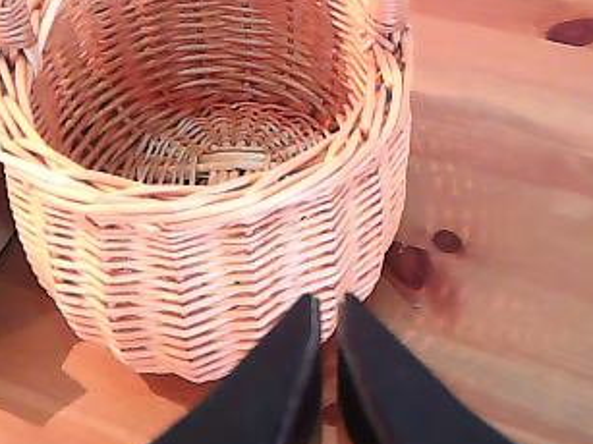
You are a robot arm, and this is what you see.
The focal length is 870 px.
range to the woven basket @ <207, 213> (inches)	12.3
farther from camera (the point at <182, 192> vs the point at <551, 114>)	point at <551, 114>
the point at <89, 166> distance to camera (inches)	17.7
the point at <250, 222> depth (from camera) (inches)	12.6
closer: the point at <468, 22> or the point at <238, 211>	point at <238, 211>
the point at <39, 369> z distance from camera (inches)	16.3
